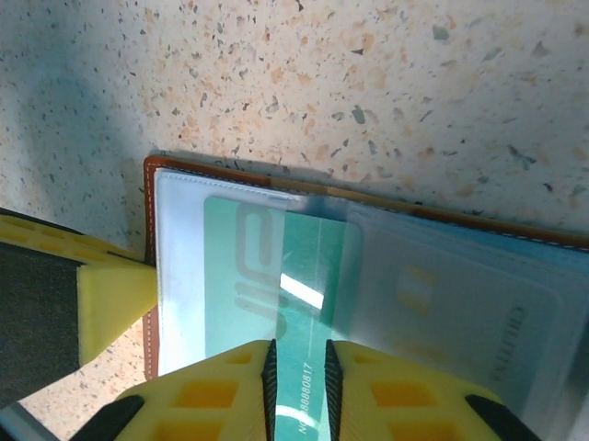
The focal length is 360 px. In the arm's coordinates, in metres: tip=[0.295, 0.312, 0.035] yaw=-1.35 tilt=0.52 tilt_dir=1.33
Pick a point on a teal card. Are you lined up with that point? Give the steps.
Teal card: at (308, 295)
Where the gripper would land: (326, 328)
Offset right in the picture ≈ -0.006 m
Offset up in the picture ≈ 0.010 m
Picture right, in the arm's axes = (cos(yaw), sin(yaw)) = (cos(-1.35), sin(-1.35)) = (0.219, -0.976)
Picture up, in the arm's axes = (-sin(yaw), cos(yaw)) = (0.976, 0.219)
Move = offset right × picture right + offset up × picture up = -0.006 × (0.219, -0.976) + 0.010 × (0.976, 0.219) = (0.008, 0.008) m
Goal = tip + move = (0.295, 0.312) + (0.008, 0.008) = (0.303, 0.320) m
Distance to move = √(0.008² + 0.008²) = 0.011 m
Lined up (within 0.02 m)? 0.011 < 0.02, so yes
